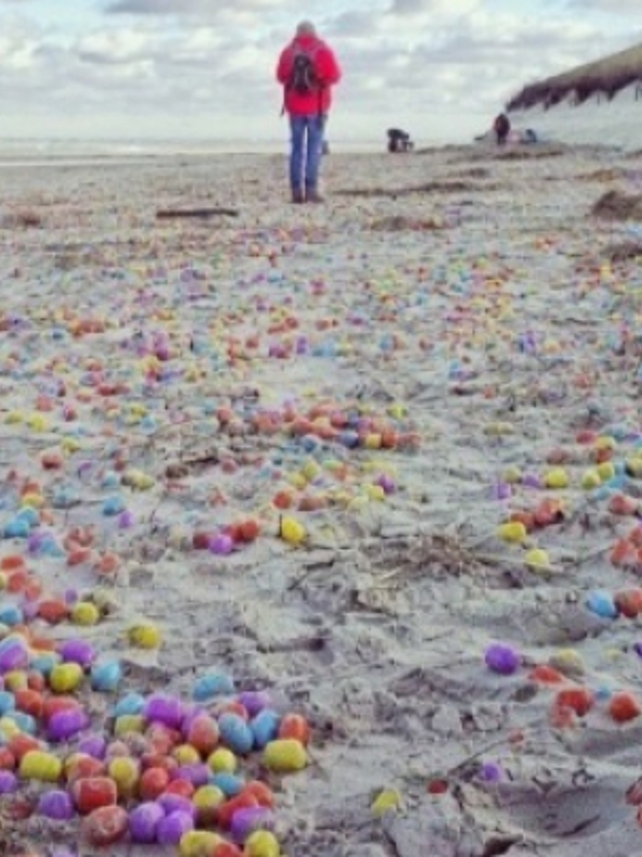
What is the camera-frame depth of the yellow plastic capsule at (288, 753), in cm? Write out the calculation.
Edge pixels: (261, 755), (308, 755)
Actual size parallel to the image plane ≈ 11.1 cm
Size in pixels = 308 − 261 = 47 px
Focal length ≈ 1070 px
Depth = focal length × actual size ÷ size in pixels = 1070 × 11.1 ÷ 47 = 252.7 cm
